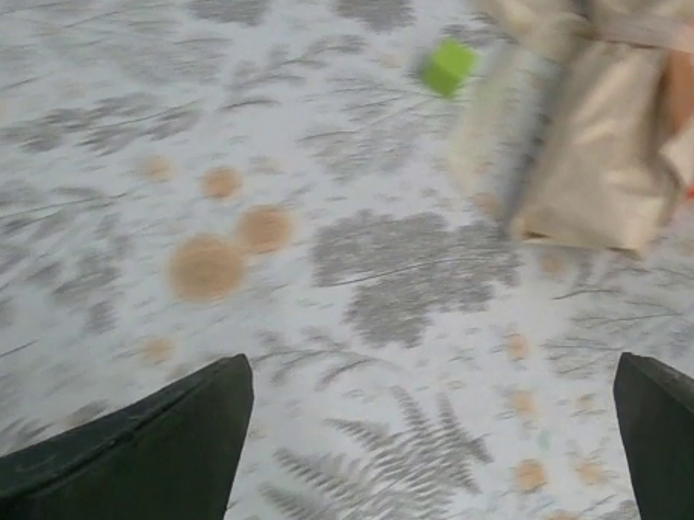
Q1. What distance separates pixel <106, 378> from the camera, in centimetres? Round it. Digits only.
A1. 36

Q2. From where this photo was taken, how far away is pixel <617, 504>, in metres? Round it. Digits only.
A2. 0.36

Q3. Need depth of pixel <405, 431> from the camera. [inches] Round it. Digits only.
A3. 14

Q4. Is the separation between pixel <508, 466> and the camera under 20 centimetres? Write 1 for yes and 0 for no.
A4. 0

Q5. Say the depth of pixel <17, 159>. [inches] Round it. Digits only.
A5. 16

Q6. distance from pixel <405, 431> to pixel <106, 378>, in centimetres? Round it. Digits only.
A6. 16

